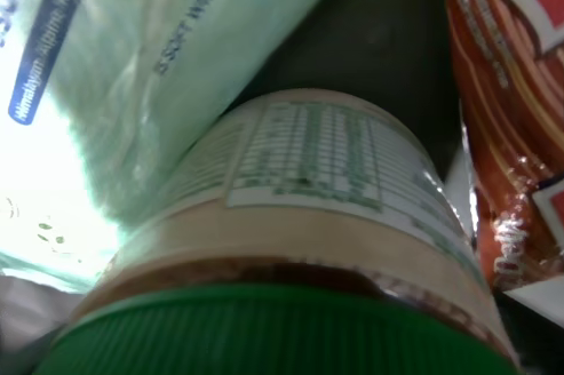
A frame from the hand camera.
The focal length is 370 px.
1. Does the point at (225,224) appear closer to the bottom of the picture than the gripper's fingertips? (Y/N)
N
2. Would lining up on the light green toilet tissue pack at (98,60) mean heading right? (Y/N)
N
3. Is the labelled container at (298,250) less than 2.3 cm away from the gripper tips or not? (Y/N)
N
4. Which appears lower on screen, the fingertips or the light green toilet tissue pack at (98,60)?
the fingertips
